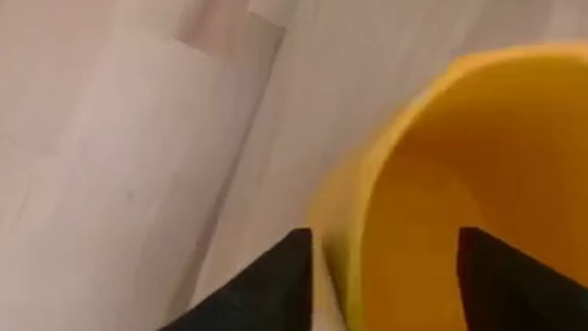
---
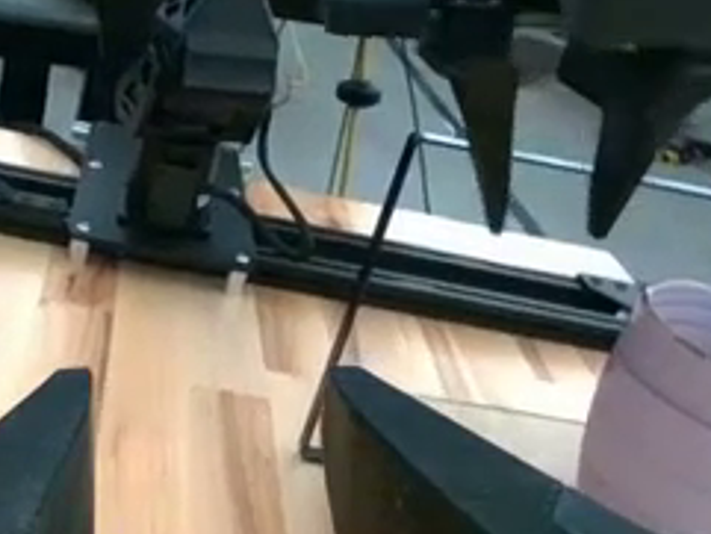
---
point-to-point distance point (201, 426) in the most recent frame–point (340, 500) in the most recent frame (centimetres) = 42
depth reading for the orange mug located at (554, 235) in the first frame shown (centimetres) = 15
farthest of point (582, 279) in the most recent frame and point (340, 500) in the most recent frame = point (582, 279) in the most recent frame
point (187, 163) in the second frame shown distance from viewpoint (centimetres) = 63
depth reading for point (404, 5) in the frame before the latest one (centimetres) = 21
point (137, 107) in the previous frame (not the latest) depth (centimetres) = 24
